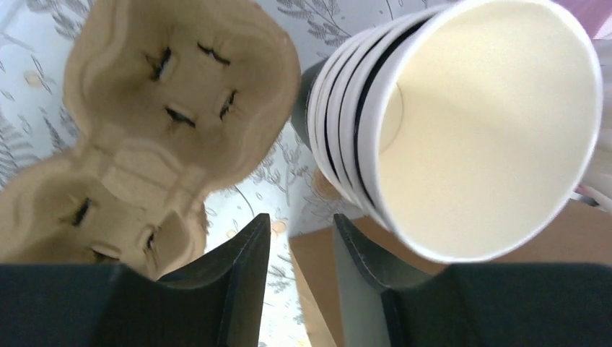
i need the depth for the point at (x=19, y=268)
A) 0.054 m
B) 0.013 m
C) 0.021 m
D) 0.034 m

D

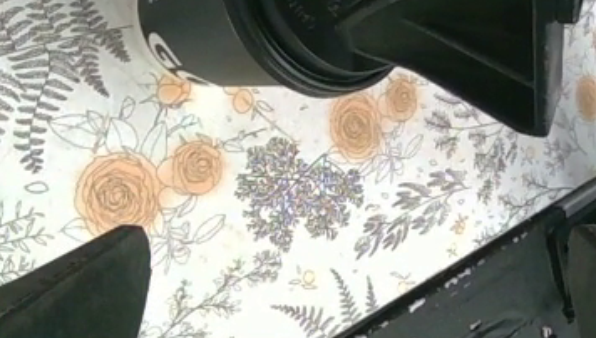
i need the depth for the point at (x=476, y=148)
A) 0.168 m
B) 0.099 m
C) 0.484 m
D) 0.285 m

C

